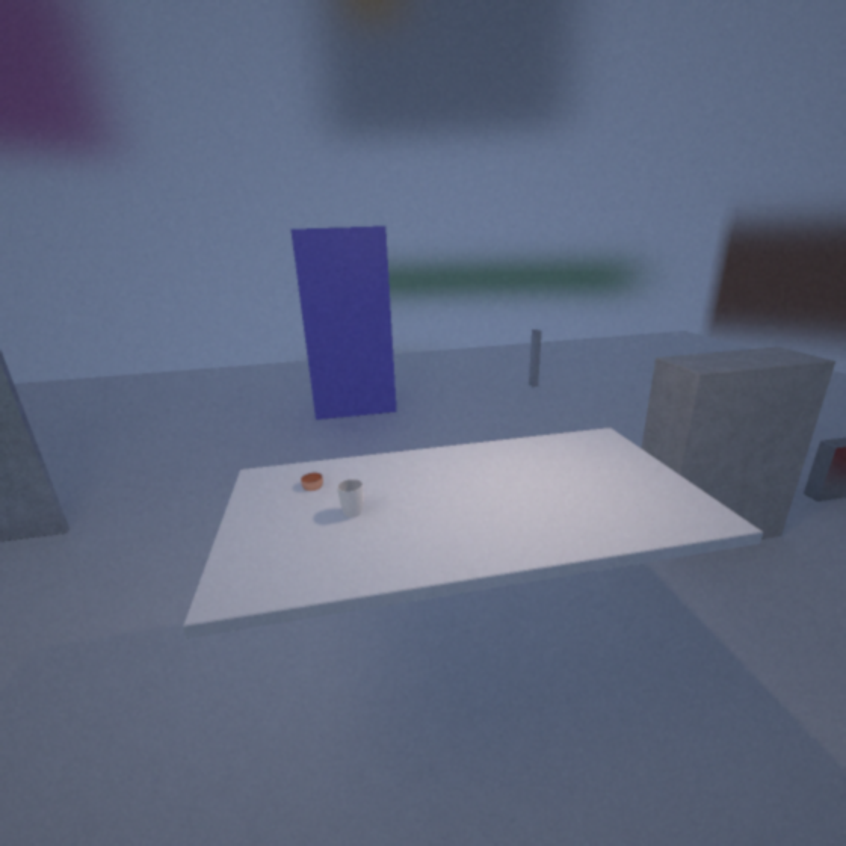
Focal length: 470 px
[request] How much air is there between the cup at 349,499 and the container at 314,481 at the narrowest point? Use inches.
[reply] 4.5 in
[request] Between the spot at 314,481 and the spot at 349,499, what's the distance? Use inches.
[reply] 8.1 in
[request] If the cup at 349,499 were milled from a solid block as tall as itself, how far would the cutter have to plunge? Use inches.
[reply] 2.6 in
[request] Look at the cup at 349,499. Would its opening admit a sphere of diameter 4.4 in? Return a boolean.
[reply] false
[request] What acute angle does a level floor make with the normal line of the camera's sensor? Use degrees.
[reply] 22 degrees
